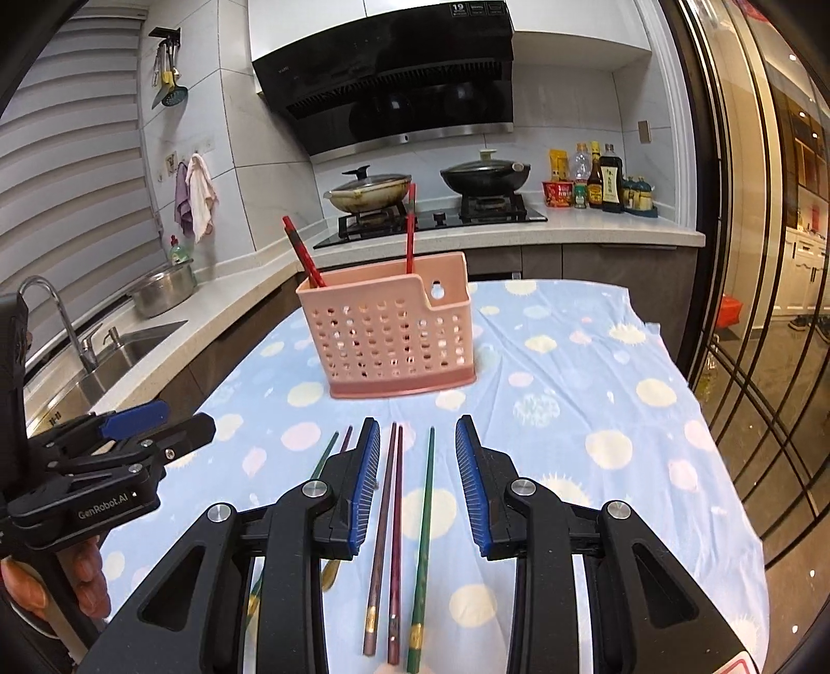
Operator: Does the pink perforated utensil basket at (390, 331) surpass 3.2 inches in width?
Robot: Yes
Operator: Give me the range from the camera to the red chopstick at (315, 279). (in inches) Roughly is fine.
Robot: 14 inches
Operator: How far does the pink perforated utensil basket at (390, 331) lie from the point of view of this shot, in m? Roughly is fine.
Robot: 0.34 metres
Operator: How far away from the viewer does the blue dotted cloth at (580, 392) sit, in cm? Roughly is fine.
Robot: 33 centimetres
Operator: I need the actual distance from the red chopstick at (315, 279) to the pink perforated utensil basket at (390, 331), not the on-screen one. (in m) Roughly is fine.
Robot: 0.12 metres
